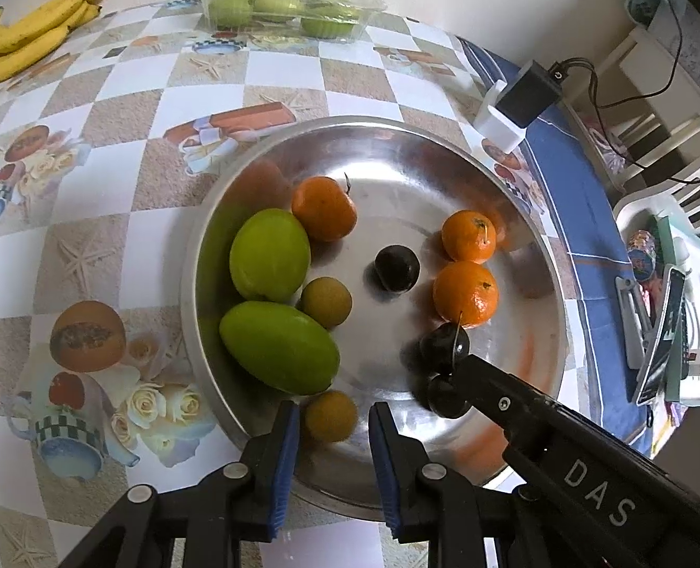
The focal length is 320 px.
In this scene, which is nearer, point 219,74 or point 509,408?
point 509,408

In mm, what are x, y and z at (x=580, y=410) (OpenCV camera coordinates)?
(208, 103, 214)

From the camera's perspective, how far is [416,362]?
18.2 cm

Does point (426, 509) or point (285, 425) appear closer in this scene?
point (426, 509)

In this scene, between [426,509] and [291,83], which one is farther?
[291,83]

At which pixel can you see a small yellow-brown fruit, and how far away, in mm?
[330, 416], 135 mm

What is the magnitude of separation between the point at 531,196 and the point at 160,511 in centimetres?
35.0

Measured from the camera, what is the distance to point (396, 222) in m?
0.210

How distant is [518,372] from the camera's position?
0.194 metres

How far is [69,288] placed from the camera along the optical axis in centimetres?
13.4

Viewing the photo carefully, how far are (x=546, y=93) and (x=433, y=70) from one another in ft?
0.463

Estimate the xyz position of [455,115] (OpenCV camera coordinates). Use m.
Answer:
(0.108, -0.175, 0.285)

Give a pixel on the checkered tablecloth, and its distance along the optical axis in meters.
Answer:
[115, 114], 0.177 meters

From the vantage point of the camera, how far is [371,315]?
0.184 meters

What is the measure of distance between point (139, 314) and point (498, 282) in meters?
0.235

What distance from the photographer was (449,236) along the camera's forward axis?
0.200m

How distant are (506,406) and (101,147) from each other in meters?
0.285

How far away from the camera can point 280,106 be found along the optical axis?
0.219 meters

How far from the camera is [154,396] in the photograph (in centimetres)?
13.2
